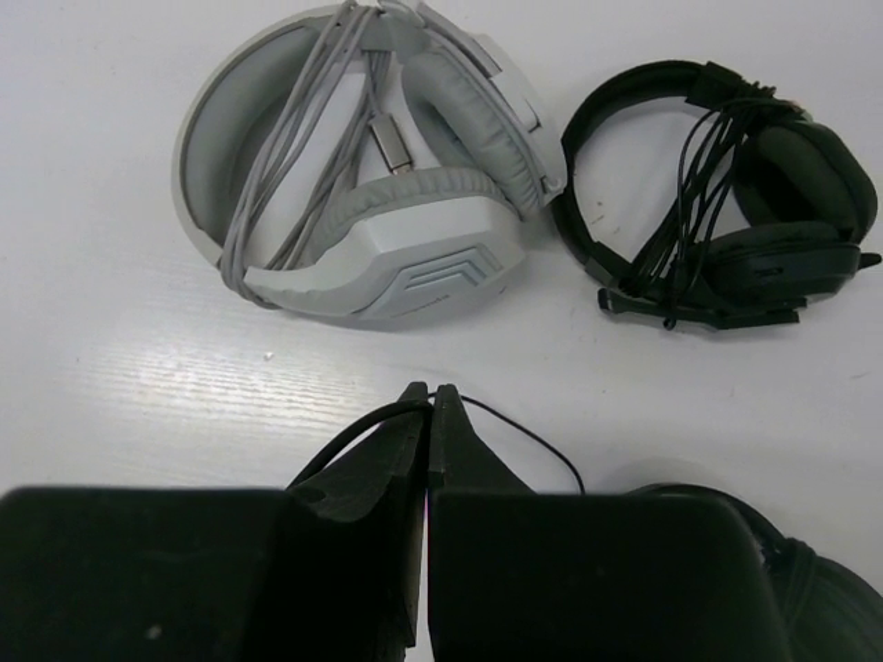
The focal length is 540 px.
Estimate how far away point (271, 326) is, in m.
0.339
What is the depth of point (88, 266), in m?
0.341
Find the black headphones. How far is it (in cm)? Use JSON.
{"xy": [805, 193], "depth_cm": 30.5}
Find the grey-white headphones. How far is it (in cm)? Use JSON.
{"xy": [388, 247], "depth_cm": 25.5}
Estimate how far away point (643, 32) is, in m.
0.390
